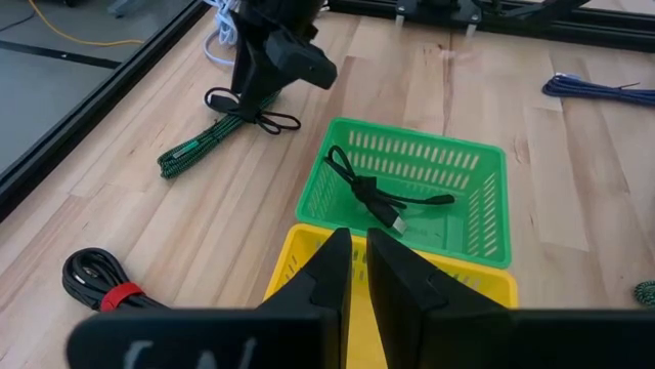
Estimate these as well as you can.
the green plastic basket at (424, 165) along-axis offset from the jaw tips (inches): 7.9
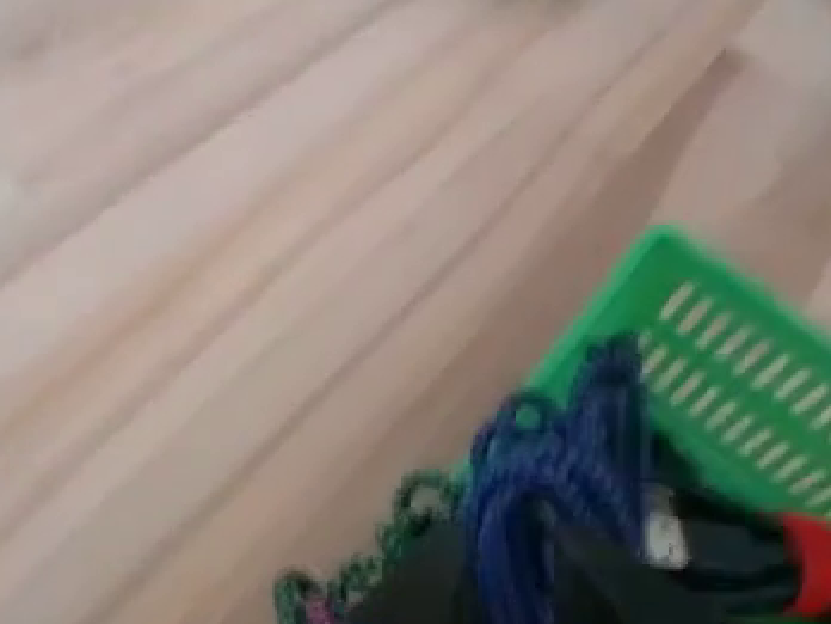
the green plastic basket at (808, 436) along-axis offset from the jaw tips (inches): 4.9
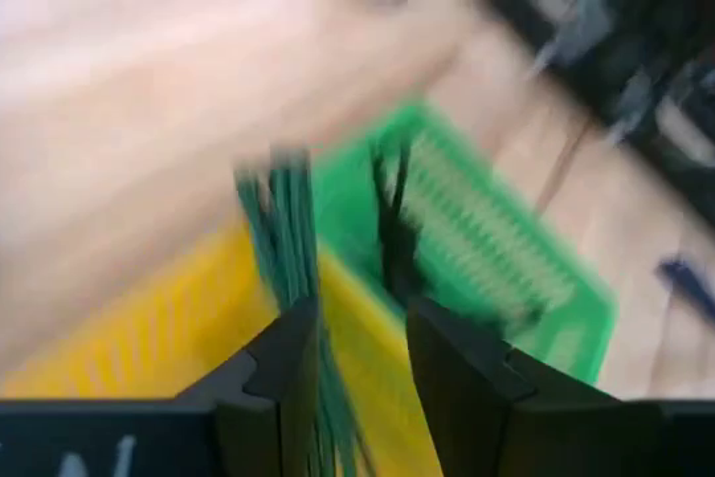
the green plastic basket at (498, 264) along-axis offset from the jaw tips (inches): 4.9
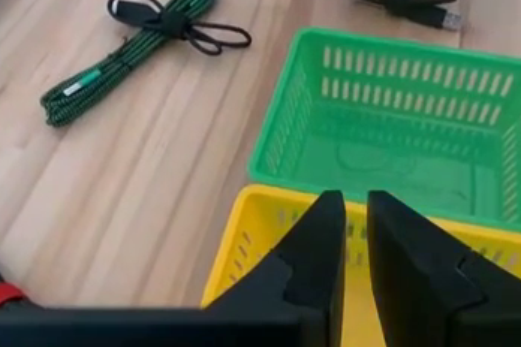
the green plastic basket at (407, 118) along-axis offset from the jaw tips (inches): 8.3
